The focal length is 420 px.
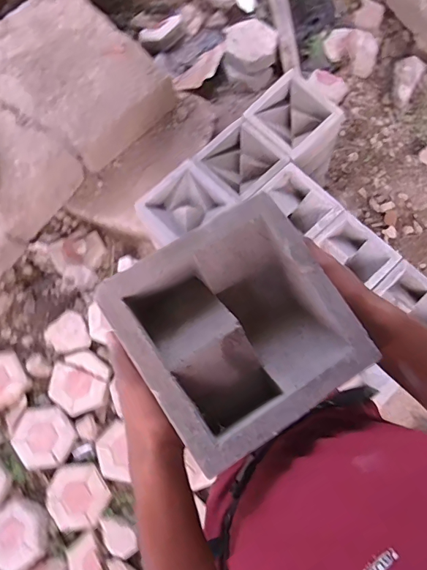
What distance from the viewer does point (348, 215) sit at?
1.095m

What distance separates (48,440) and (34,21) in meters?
1.490

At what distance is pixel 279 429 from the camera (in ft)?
1.179

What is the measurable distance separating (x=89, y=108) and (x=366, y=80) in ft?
3.545

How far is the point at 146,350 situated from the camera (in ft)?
1.215

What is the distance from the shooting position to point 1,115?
4.984 ft

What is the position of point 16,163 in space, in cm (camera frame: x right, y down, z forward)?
(-66.9, -40.2, 152.3)

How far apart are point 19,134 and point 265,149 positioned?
0.876 meters

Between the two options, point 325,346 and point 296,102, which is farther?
point 296,102

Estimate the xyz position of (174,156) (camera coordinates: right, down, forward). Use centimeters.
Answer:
(-15.0, -49.6, 174.2)

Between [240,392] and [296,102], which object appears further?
[296,102]

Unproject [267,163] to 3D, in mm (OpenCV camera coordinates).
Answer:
(156, -332, 1209)

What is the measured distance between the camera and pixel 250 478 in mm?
430

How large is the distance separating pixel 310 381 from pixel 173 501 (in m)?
0.166

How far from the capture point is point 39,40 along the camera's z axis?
5.433ft

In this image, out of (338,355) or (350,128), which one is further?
(350,128)

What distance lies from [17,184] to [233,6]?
1189 millimetres

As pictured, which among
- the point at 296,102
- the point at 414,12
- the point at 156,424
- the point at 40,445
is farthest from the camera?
the point at 414,12

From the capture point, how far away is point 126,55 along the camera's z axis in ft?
5.096

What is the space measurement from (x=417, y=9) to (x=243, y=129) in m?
0.883

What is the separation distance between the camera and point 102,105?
5.123 ft

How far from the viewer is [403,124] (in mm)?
1684

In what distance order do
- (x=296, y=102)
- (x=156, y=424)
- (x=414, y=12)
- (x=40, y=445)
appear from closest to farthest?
(x=156, y=424), (x=296, y=102), (x=40, y=445), (x=414, y=12)
